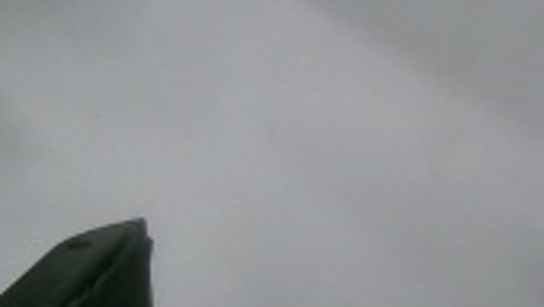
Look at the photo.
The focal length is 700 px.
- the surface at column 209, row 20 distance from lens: 10.1 in
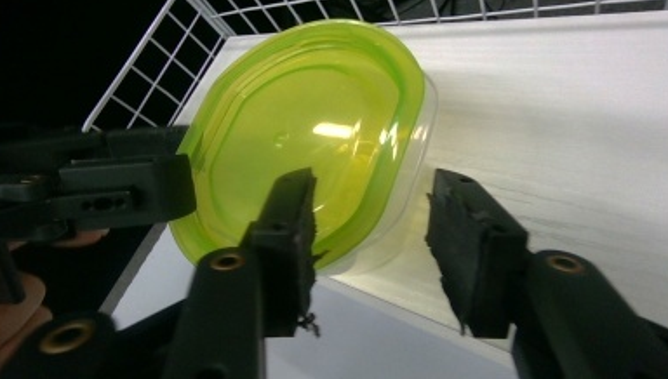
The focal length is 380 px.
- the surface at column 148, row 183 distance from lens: 4.0 in
